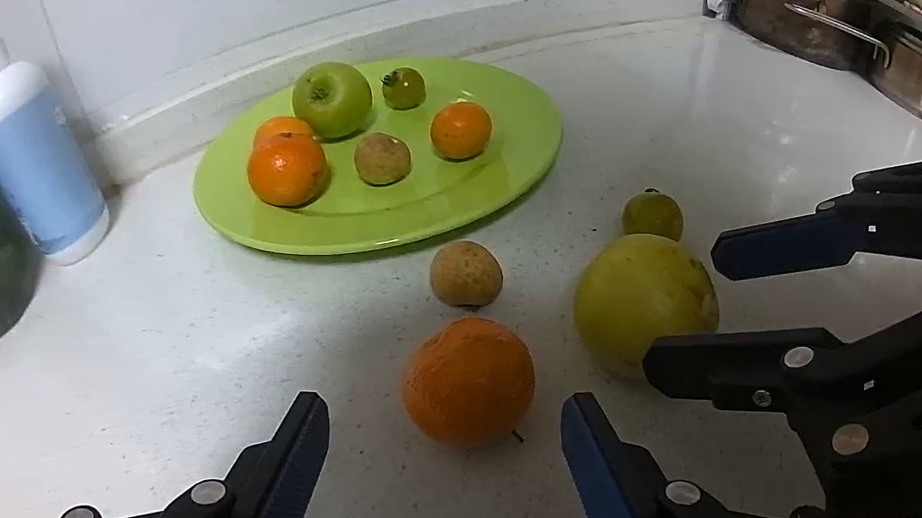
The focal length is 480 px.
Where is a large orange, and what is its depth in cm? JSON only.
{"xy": [469, 384], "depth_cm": 12.9}
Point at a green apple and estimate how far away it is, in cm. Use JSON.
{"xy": [331, 95], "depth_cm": 26.1}
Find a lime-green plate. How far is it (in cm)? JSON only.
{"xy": [443, 196], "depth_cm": 22.4}
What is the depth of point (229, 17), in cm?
28.6
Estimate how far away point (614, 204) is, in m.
0.231
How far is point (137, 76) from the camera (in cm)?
27.3
